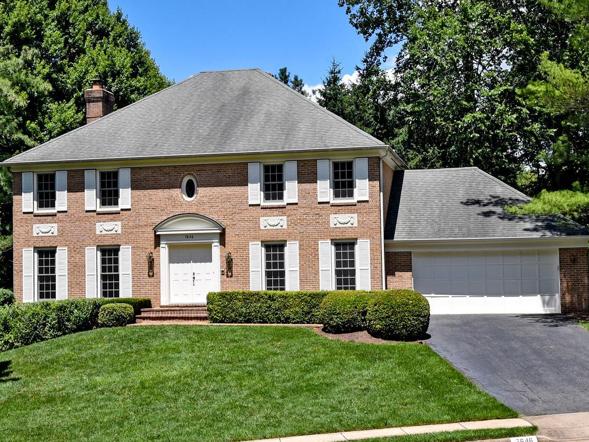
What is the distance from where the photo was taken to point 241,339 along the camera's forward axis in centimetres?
1977

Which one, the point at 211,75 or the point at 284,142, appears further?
the point at 211,75

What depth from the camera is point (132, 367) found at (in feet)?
56.8

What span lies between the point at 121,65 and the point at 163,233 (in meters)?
19.4

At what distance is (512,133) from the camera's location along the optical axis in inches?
1180

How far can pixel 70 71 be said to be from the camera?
39150 mm

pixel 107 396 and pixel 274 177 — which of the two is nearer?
pixel 107 396

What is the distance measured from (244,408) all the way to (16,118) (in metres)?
24.5

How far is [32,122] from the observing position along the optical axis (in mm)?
36596

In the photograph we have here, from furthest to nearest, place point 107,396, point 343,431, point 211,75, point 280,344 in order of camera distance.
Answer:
point 211,75 → point 280,344 → point 107,396 → point 343,431

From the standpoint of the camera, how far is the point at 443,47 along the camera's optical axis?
30.8 metres

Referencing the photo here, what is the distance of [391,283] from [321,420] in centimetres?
1224

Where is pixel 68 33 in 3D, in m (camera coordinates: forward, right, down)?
(41.44, -13.90, -11.50)

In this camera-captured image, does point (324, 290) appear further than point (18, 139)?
No

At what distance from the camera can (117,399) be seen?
595 inches

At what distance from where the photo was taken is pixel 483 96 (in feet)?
99.2

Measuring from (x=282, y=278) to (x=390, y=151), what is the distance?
647 cm

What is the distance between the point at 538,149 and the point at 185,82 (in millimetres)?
16109

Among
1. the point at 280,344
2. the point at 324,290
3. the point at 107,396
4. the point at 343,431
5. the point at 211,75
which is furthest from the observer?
the point at 211,75

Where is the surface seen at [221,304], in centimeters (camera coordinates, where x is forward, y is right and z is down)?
(2317, -250, 285)

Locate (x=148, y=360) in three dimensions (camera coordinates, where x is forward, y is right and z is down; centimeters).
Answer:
(1782, -387, 370)

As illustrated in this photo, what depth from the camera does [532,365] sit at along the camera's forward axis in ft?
56.5

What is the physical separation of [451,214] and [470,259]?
1958mm
